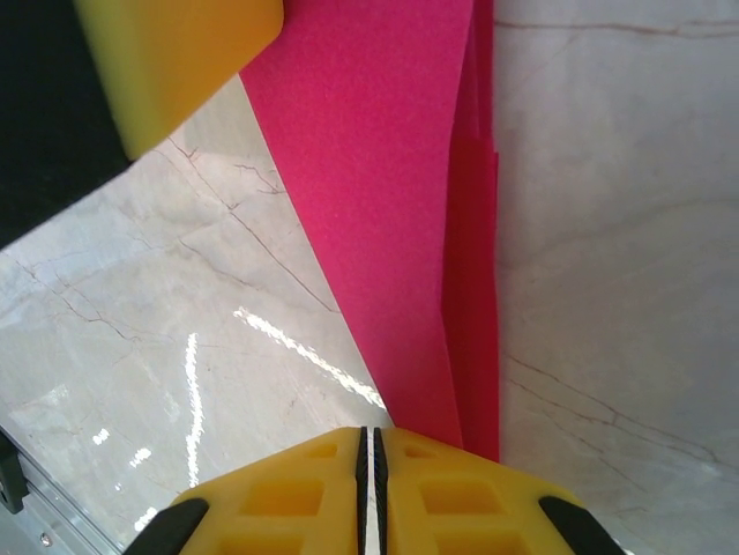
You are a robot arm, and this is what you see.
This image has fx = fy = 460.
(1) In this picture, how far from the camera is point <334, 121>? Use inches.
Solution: 2.8 inches.
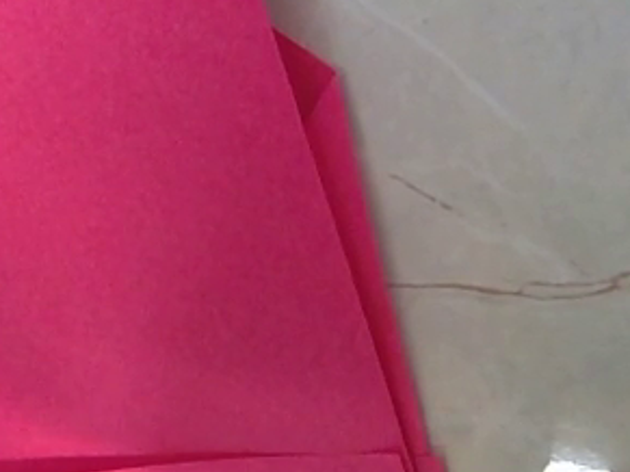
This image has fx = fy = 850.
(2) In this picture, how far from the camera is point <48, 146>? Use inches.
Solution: 4.0 inches.
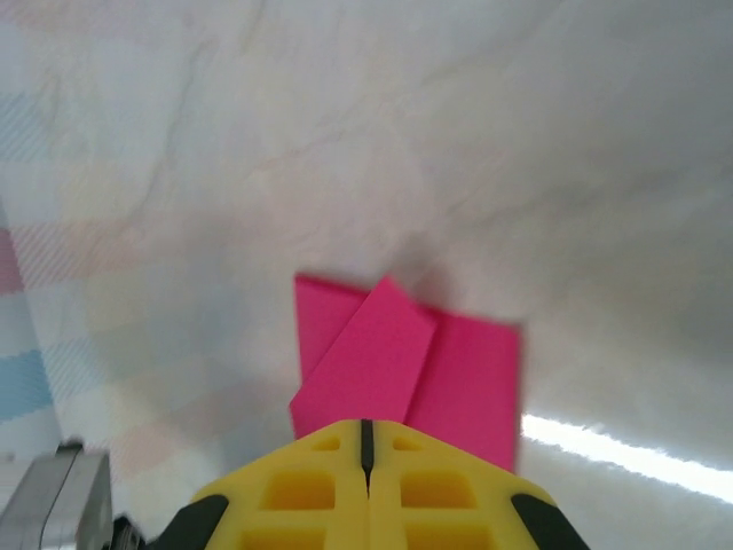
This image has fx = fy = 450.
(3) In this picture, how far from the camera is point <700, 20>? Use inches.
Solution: 3.2 inches.
